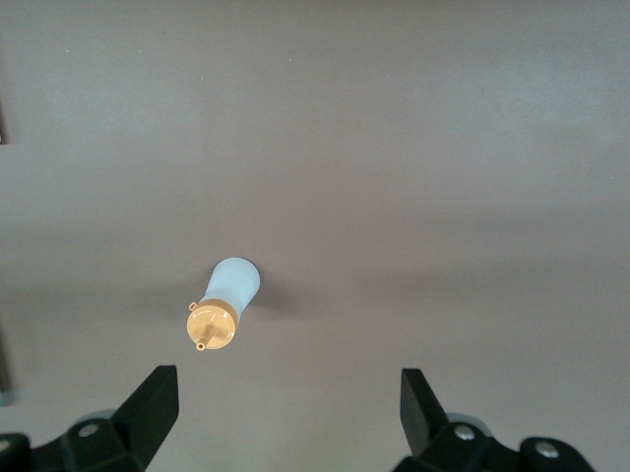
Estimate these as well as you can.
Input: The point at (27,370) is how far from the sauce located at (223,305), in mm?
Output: 419mm.
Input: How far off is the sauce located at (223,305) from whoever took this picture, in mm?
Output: 422mm.
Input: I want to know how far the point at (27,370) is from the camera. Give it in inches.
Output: 24in.
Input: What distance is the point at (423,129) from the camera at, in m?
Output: 0.52m.
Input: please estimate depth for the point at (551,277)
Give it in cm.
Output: 58cm.
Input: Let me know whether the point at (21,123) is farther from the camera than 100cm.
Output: No.
